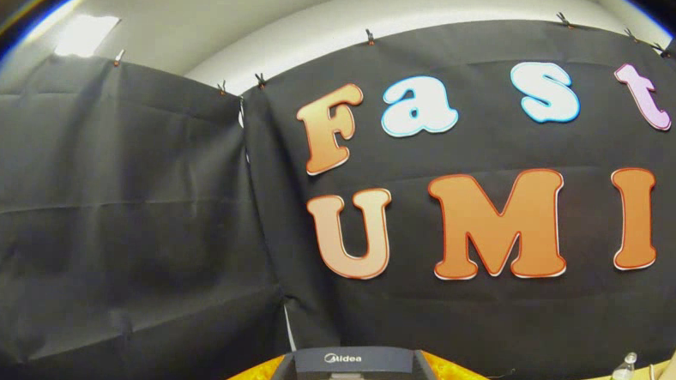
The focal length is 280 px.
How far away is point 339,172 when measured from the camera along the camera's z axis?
0.95 metres

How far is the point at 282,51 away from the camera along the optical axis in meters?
1.32

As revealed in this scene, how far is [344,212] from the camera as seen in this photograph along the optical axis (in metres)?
0.92

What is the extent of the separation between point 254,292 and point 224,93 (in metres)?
1.08

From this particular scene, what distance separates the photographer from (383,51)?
2.998 ft

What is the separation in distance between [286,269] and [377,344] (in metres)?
0.51

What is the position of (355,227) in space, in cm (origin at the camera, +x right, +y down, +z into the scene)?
(5.8, 14.0, 89.0)

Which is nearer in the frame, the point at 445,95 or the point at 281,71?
the point at 445,95

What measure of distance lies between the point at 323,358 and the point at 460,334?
617 millimetres

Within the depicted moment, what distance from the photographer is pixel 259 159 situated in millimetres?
1208

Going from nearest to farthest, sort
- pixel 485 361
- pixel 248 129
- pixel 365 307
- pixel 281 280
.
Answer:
1. pixel 485 361
2. pixel 365 307
3. pixel 281 280
4. pixel 248 129

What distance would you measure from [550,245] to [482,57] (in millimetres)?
665

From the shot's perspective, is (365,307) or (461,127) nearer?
(461,127)

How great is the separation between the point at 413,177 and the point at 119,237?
0.87 m

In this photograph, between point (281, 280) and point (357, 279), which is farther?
point (281, 280)

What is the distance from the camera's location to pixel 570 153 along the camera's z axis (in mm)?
529

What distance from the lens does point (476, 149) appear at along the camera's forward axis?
0.68 metres

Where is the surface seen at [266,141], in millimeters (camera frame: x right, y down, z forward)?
(-329, -261, 1233)

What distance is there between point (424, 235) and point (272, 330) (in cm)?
76.1

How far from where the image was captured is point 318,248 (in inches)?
40.45

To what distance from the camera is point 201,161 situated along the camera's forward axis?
983 millimetres

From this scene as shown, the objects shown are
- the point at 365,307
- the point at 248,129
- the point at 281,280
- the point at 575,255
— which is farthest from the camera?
the point at 248,129

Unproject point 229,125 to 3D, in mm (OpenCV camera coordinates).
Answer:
(-510, -365, 1211)
